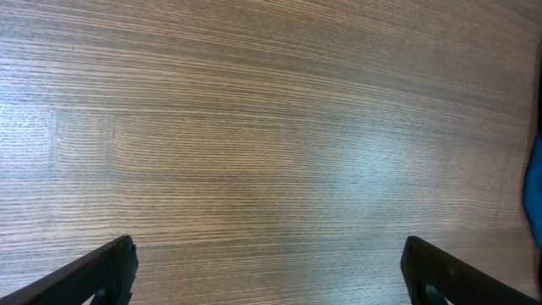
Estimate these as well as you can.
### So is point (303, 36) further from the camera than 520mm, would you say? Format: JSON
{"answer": false}

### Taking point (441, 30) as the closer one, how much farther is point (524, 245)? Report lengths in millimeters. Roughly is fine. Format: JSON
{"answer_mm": 67}

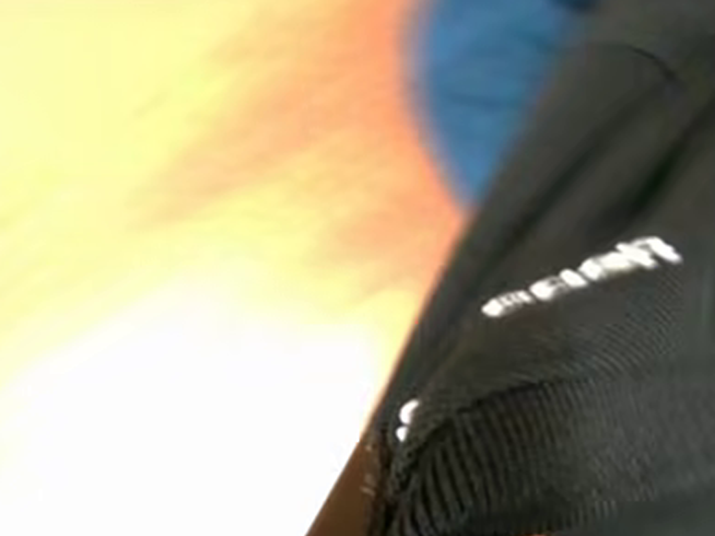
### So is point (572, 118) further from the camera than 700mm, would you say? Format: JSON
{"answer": false}

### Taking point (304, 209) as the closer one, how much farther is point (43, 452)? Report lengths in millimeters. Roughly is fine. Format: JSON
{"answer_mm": 76}

